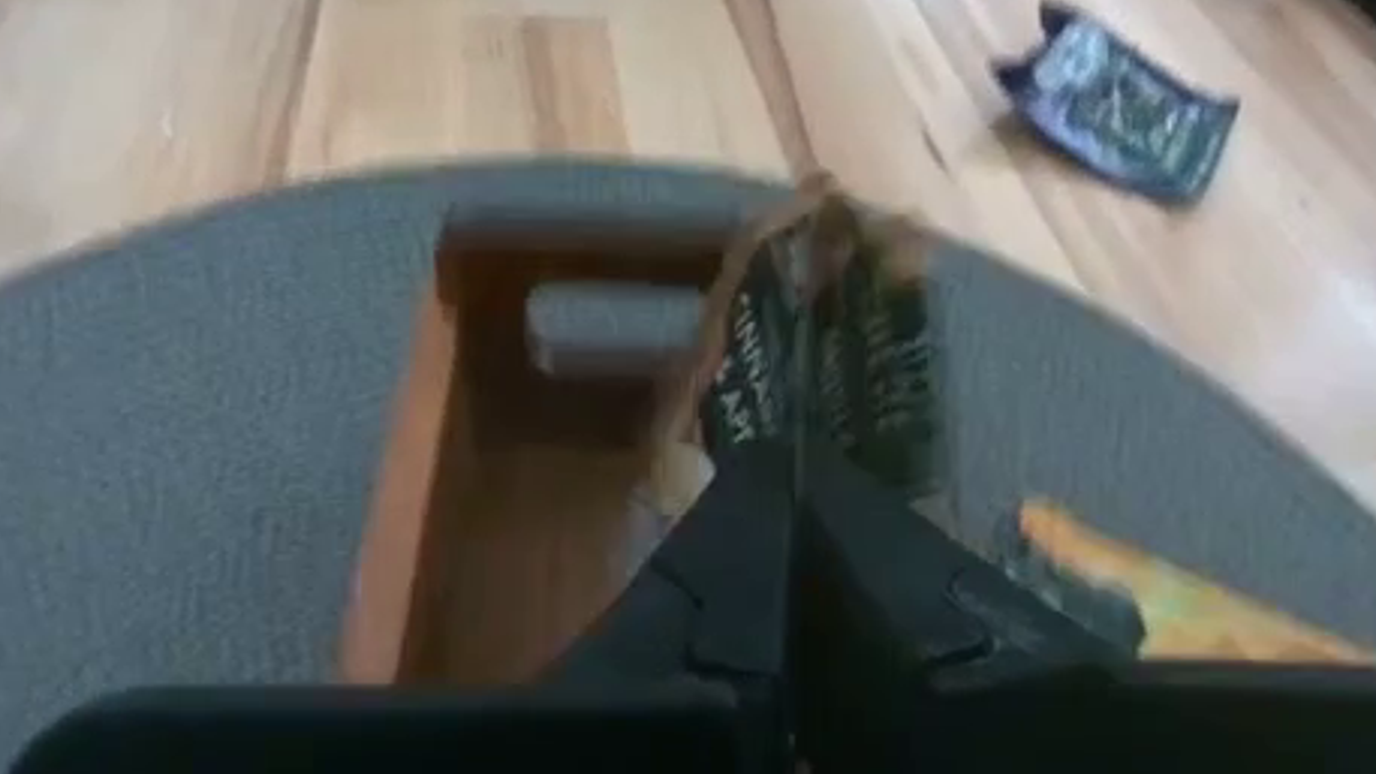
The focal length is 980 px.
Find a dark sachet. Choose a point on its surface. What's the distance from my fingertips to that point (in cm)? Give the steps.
Where the fingertips would meet: at (784, 484), depth ≈ 10.9 cm
Dark sachet: at (1136, 124), depth ≈ 30.4 cm
Forward = object depth − fingertip depth = 30.4 − 10.9 = 19.5 cm
Right of the fingertips ≈ 12.9 cm
Down from the fingertips ≈ -7.9 cm
Straight-line distance = √(forward² + right² + down²) = √(19.5² + 12.9² + (-7.9)²) = 24.7 cm
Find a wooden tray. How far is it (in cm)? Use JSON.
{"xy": [501, 531], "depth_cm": 17.9}
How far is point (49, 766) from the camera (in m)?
0.035
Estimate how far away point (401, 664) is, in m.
0.125
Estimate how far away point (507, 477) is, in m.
0.185
